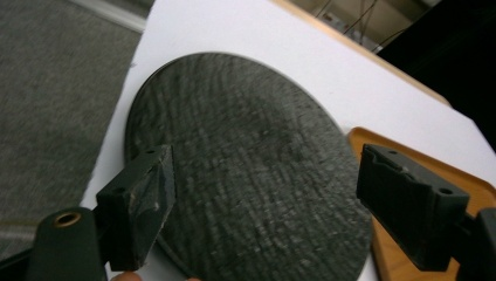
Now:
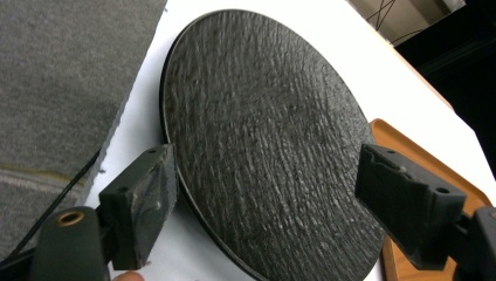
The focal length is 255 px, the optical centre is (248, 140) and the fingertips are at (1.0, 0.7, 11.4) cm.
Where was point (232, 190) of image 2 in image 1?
[203, 222]
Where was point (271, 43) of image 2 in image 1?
[236, 77]
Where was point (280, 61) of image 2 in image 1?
[246, 91]
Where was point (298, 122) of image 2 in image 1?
[271, 145]
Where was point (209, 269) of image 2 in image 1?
out of view
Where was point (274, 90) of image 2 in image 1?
[242, 119]
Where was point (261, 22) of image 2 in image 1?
[223, 60]
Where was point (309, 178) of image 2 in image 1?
[286, 198]
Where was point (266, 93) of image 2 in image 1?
[234, 123]
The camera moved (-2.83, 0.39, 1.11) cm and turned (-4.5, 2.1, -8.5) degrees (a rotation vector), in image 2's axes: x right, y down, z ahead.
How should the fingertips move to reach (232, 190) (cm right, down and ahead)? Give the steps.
Same point in image 1: (203, 222)
Lens distortion: small
Without the rotation = (203, 222) rotated by (4.5, -2.1, 8.5) degrees = (184, 193)
Parallax in x = 184 - 232 = -48 px
Pixels from centre = 184 - 248 = -64 px
Depth = (focal length * move right - pixels from centre * move ahead) / parallax = (255 * (-2.83) - (-64) * 1.11) / (-48) = (-721.65 - (-71.04)) / (-48) = -650.61 / (-48) = 13.6 cm
Right of the camera = (x - centre x) * depth / focal length = (232 - 248) * 13.6 / 255 = -0.9 cm
Down from the camera = (y - centre y) * depth / focal length = (190 - 140) * 13.6 / 255 = 2.7 cm
From the fingertips = (right, down, depth) - fingertips = (-0.9, 2.7, 13.6) - (1.0, 0.7, 11.4) = (-1.9, 2.0, 2.2) cm
Is that point where the fingertips would close? no
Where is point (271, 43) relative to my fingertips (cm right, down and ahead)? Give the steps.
Same point in image 1: (236, 77)
Lens distortion: small
Without the rotation = (236, 77) rotated by (4.5, -2.1, 8.5) degrees = (237, 53)
Parallax in x = 237 - 271 = -34 px
Pixels from centre = 237 - 248 = -11 px
Depth = (focal length * move right - pixels from centre * move ahead) / parallax = (255 * (-2.83) - (-11) * 1.11) / (-34) = (-721.65 - (-12.21)) / (-34) = -709.44 / (-34) = 20.9 cm
Right of the camera = (x - centre x) * depth / focal length = (271 - 248) * 20.9 / 255 = 1.9 cm
Down from the camera = (y - centre y) * depth / focal length = (43 - 140) * 20.9 / 255 = -8.0 cm
From the fingertips = (right, down, depth) - fingertips = (1.9, -8.0, 20.9) - (1.0, 0.7, 11.4) = (0.9, -8.7, 9.5) cm
Is that point where the fingertips would close? no
